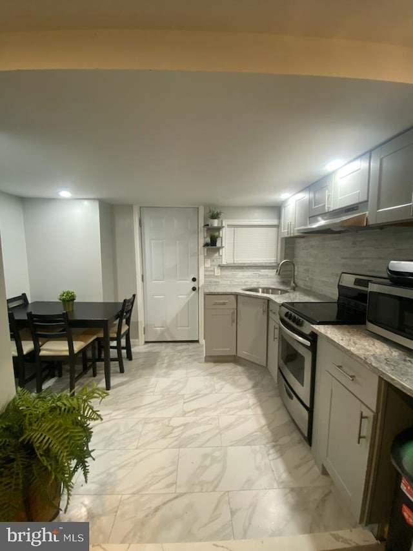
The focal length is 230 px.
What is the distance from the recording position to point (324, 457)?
1.40 metres

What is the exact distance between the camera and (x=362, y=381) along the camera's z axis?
1083mm

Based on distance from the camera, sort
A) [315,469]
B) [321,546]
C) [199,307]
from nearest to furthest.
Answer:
[321,546] < [315,469] < [199,307]

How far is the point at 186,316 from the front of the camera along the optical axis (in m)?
3.53

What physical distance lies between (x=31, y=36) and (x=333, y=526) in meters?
2.52

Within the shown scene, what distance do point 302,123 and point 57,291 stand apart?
324 cm

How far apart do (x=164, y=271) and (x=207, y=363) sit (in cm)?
144

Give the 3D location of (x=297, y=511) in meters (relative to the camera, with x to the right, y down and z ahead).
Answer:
(0.49, 1.28, 1.24)

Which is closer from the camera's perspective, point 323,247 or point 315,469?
point 315,469

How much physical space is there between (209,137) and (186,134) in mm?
129

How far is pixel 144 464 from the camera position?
152 centimetres

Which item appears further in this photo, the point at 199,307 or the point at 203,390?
the point at 199,307

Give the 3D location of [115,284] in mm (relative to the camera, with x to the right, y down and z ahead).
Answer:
(-1342, 134, 3406)

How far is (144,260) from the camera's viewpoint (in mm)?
3402

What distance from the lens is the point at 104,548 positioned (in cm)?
108

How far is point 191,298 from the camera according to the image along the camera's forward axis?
3496 millimetres

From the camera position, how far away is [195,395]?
2252 millimetres

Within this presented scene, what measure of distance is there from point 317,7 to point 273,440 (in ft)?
7.60

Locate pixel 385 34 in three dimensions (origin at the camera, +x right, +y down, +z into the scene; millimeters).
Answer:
(657, -883, 844)

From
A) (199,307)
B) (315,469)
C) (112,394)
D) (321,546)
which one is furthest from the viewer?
(199,307)

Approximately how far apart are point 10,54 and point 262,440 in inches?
97.1

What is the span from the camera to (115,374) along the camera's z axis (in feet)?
8.70

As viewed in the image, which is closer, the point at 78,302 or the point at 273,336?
the point at 273,336
